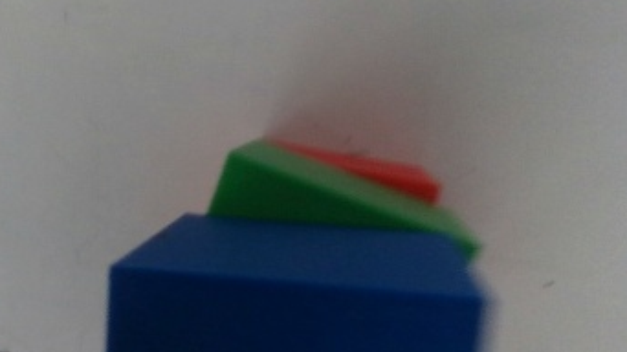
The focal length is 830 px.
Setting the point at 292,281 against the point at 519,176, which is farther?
the point at 519,176

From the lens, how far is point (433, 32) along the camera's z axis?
24.9 centimetres

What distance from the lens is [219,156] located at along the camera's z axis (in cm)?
25.2

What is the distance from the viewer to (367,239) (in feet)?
0.589

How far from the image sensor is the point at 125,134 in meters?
0.252

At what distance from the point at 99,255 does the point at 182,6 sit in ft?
0.267

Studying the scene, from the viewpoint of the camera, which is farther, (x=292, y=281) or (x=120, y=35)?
(x=120, y=35)

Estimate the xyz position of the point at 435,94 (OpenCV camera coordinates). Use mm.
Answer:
(35, -24, 250)

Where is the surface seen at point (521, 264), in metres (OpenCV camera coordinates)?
(0.060, 0.026, 0.253)

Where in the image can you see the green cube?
(310, 197)

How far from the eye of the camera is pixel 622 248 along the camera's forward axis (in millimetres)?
252

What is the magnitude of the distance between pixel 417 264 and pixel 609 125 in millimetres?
113

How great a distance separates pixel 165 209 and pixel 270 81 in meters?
0.051

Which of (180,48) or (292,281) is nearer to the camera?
(292,281)

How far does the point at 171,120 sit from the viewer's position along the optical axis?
0.251 meters

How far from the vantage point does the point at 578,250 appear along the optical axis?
0.252 m

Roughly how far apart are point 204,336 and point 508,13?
0.153m

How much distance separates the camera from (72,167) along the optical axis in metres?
0.253
